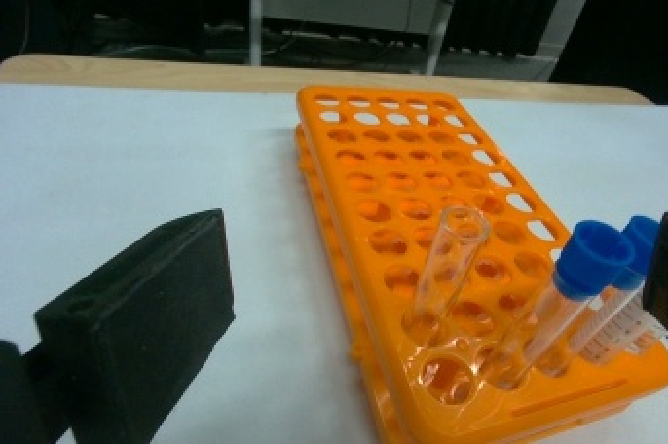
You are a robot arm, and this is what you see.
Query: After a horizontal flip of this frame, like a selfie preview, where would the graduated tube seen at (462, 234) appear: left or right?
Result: Left
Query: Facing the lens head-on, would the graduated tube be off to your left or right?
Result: Left
